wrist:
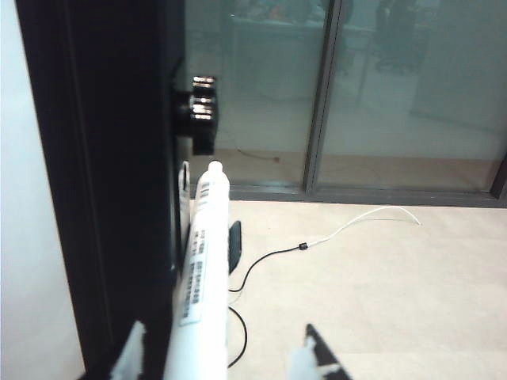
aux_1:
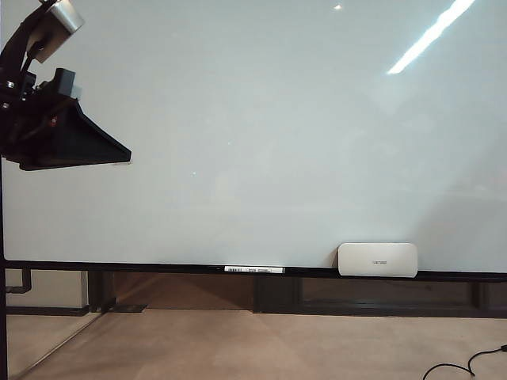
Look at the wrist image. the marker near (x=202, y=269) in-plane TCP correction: left by 0.008 meters; up by 0.004 meters
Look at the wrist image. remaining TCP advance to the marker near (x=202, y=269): 0.017 meters
